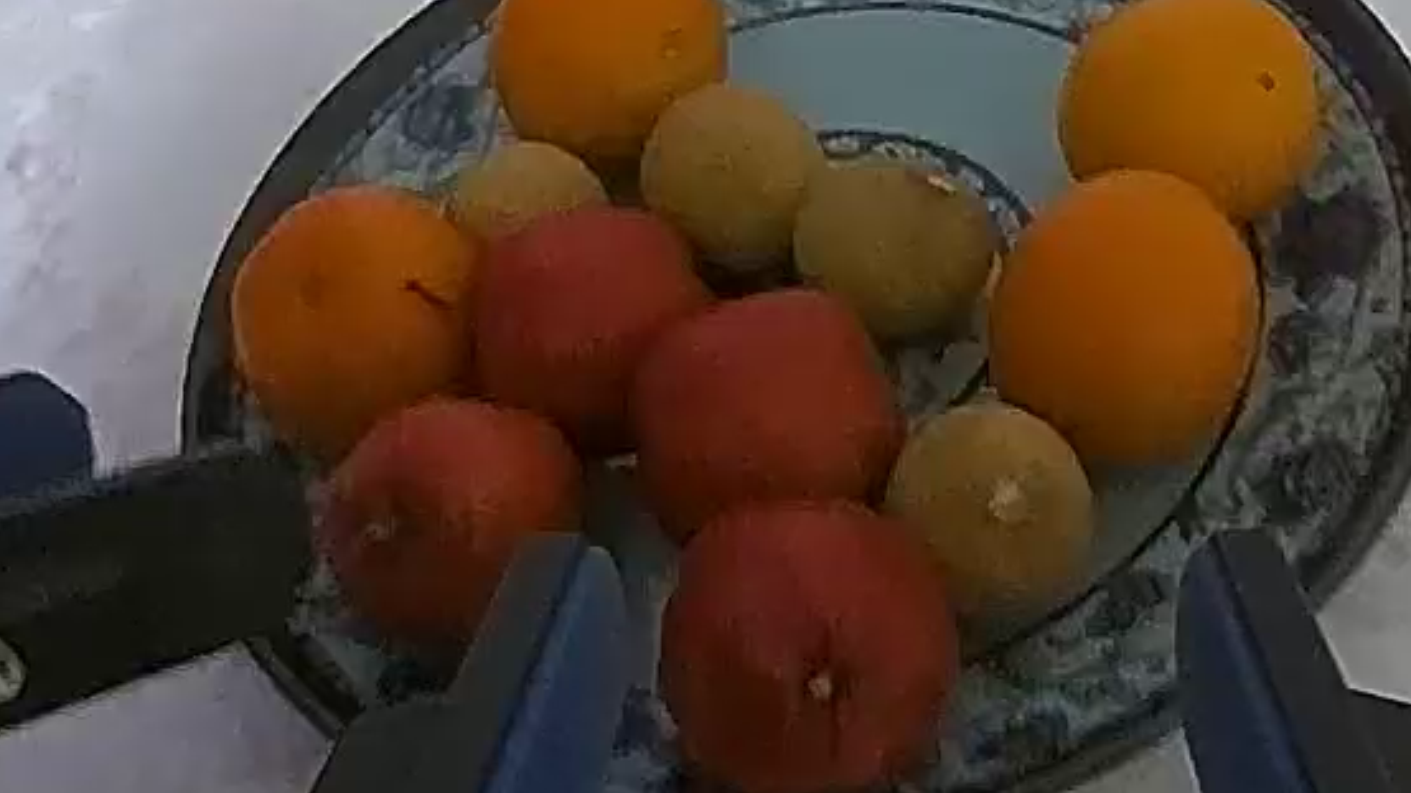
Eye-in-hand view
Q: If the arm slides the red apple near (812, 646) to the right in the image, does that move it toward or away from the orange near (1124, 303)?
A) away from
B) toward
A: B)
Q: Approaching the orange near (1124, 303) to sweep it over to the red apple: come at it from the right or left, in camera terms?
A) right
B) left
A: A)
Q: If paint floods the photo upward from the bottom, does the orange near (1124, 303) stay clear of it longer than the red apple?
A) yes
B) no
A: A)
